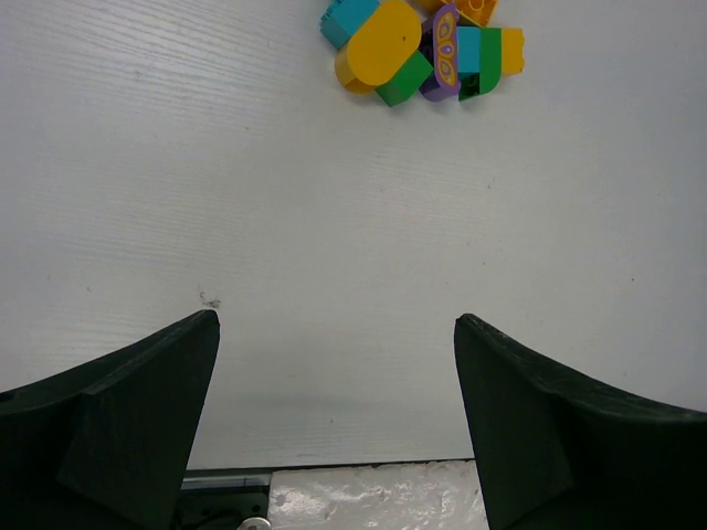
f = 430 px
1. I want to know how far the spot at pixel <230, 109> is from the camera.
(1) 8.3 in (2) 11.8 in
2
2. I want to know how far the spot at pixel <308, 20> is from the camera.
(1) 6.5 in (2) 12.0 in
2
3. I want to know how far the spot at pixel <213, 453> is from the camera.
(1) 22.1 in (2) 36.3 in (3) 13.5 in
3
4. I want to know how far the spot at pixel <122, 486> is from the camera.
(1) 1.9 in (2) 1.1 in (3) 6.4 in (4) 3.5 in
4
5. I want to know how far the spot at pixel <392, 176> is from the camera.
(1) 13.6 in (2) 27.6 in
1
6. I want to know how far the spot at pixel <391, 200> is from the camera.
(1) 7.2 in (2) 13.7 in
2
